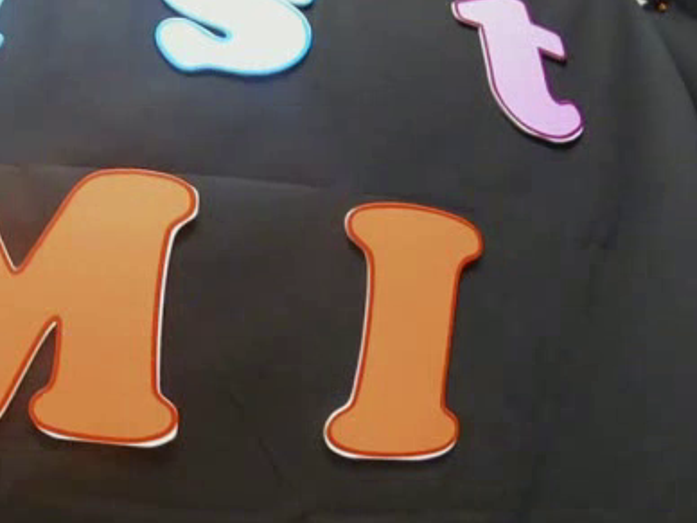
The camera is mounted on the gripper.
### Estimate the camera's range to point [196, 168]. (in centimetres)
It's roughly 56.9 cm from the lens.

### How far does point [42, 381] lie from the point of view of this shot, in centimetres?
About 47.5 cm.

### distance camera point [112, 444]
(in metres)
0.487 m.

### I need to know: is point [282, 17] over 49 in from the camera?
No

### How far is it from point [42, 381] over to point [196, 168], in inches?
That's roughly 11.4 in.

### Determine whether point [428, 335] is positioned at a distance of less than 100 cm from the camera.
Yes

